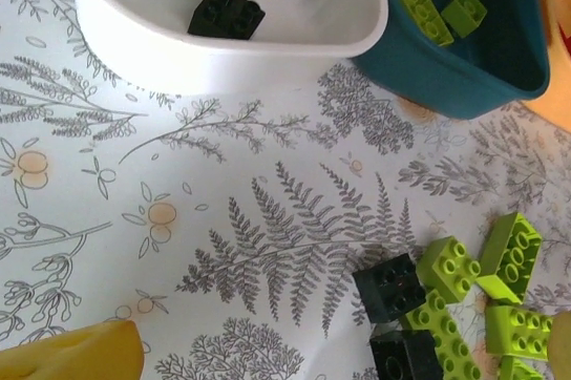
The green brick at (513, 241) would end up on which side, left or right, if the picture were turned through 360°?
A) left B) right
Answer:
B
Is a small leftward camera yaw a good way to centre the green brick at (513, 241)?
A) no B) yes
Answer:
A
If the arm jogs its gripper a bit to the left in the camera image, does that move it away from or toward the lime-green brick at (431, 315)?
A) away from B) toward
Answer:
A
